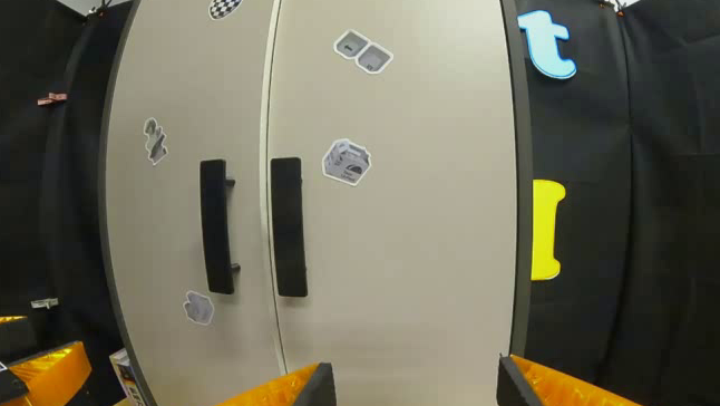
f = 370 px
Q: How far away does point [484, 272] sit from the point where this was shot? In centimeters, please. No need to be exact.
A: Approx. 34 cm.
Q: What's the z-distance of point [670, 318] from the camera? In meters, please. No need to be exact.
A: Approx. 0.66 m.
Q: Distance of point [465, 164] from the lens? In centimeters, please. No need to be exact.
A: Approx. 34 cm.
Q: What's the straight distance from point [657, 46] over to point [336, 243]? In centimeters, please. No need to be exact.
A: Approx. 120 cm.
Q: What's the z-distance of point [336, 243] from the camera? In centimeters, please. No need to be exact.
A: Approx. 35 cm.
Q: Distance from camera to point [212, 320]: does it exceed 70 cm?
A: No.
